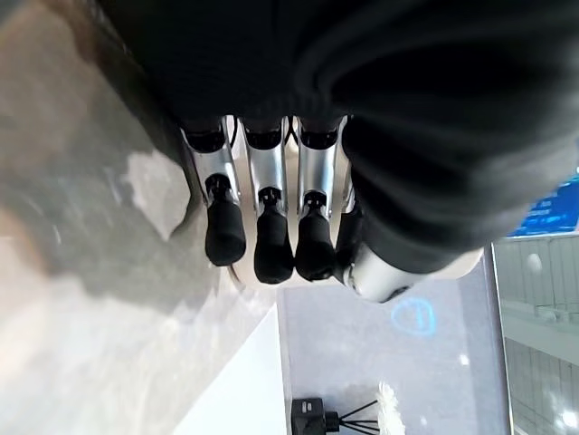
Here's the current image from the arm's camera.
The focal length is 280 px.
**Question:** Check whether the distance from the camera to the spot at <227, 285> exceeds 100 millimetres.
**Answer:** yes

**Question:** How far does the spot at <481, 237> lie from the point of view of this shot? Tell me briefly.
**Answer:** I'd say 65 millimetres.

**Question:** Out of the spot at <280, 179> and the spot at <109, 145>, which is closer in? Tell me briefly.
**Answer:** The nearer one is the spot at <109, 145>.

**Question:** Please tell me the depth of the spot at <135, 325> as seen from the camera. Tell me briefly.
**Answer:** 78 millimetres from the camera.

**Question:** Relative to the camera, is the spot at <160, 159> farther off than the spot at <564, 33>?
**Answer:** yes

**Question:** The spot at <109, 145> and the spot at <564, 33>: distance? Tell me briefly.
**Answer:** roughly 85 millimetres

